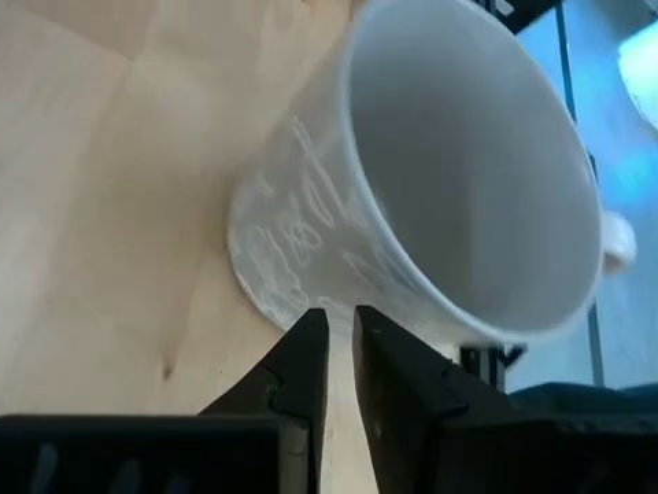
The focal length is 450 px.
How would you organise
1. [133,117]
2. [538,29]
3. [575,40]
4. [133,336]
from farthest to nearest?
[575,40] > [538,29] > [133,117] > [133,336]

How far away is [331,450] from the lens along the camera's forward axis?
17.6 cm

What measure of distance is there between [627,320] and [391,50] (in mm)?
2295

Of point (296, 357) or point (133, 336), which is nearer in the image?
point (296, 357)

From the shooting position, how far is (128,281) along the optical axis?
149mm

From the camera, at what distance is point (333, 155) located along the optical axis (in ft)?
0.350

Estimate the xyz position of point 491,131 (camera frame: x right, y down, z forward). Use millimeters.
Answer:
(59, -42, 167)

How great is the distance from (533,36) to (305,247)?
8.581ft

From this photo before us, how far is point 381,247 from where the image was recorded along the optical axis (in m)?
0.107

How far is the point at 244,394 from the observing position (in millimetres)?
62

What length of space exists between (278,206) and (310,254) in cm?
1.9

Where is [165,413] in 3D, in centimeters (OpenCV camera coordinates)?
(-5.5, 5.6, 14.4)

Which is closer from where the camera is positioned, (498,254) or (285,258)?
(285,258)

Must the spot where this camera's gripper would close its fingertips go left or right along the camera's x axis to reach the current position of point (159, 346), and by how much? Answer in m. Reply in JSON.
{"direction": "left", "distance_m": 0.060}

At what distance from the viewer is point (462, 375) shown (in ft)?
0.234

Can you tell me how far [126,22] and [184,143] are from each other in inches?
2.17

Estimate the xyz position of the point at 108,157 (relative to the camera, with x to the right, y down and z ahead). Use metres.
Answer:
(-0.081, -0.033, 0.156)

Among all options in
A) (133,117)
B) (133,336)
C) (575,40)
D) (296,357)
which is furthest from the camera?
(575,40)

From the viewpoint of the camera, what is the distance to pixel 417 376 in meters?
0.070

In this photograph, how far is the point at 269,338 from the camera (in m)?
0.174

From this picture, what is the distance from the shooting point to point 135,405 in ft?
0.458

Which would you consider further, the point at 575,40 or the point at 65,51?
the point at 575,40

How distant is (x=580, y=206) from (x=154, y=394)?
0.155 metres

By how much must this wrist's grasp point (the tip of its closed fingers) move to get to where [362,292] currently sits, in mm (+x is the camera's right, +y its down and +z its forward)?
(8, -8, 13)

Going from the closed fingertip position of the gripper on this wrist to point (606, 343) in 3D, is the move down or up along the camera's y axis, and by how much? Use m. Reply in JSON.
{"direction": "down", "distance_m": 0.372}

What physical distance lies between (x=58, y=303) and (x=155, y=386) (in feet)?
0.136

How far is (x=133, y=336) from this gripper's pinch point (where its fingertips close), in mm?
77
